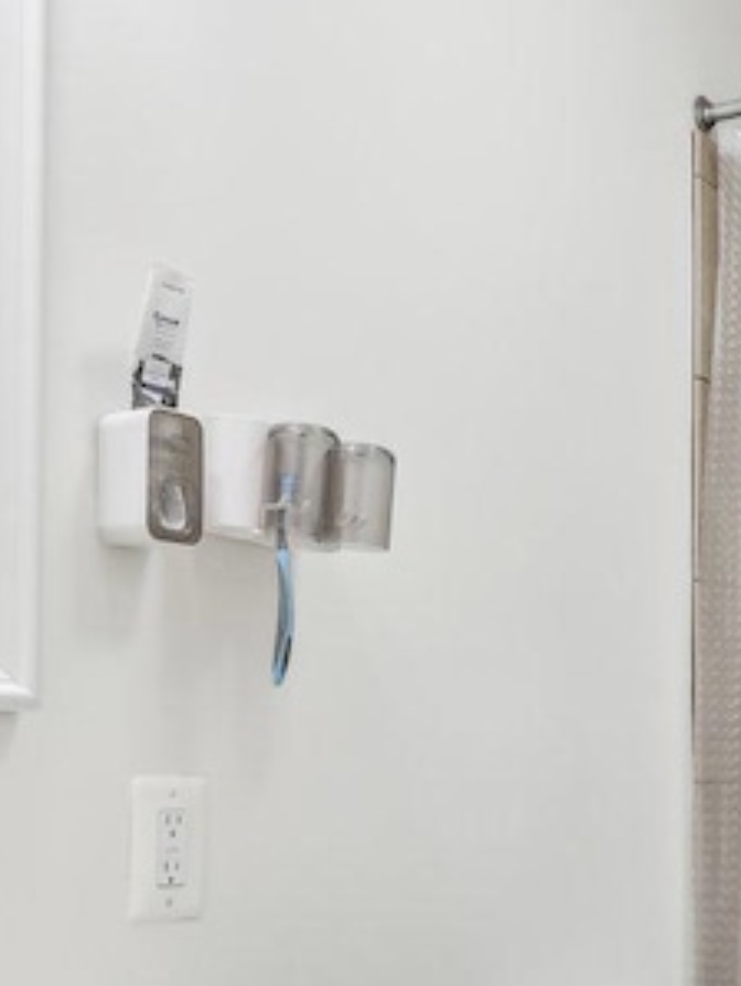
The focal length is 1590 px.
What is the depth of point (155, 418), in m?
1.271
